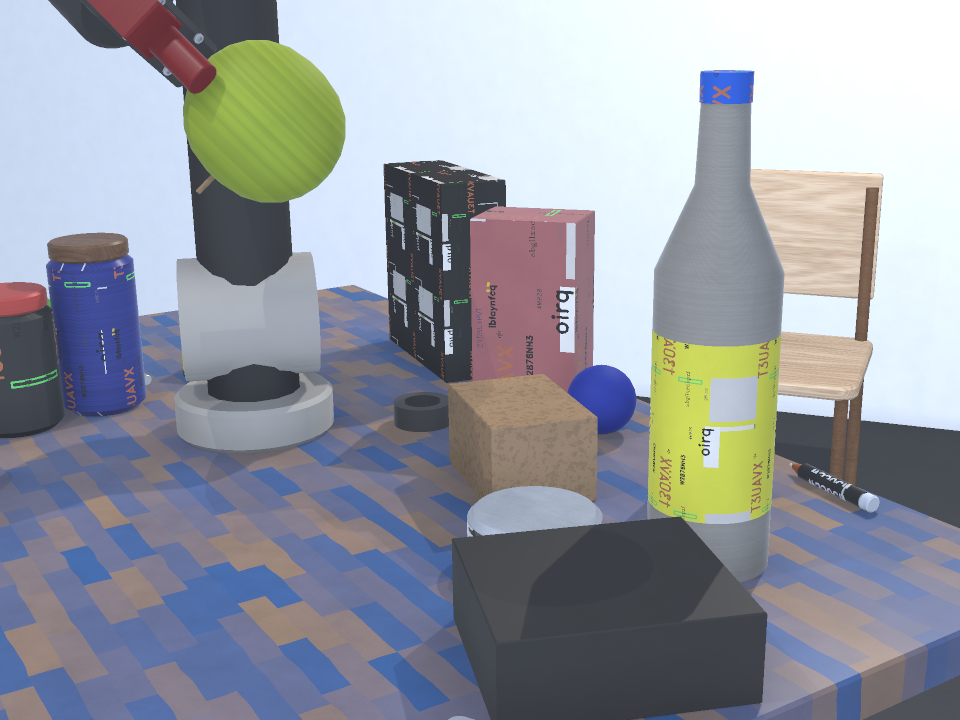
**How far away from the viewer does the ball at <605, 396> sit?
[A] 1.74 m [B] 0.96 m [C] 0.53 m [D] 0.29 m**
B

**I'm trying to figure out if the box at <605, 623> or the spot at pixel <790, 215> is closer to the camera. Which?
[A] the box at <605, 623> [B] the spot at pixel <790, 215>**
A

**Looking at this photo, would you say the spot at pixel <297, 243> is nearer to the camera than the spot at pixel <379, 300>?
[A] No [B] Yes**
A

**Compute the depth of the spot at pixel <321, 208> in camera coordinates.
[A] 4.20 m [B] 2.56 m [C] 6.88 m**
A

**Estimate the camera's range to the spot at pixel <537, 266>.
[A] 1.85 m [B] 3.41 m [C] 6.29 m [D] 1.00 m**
D

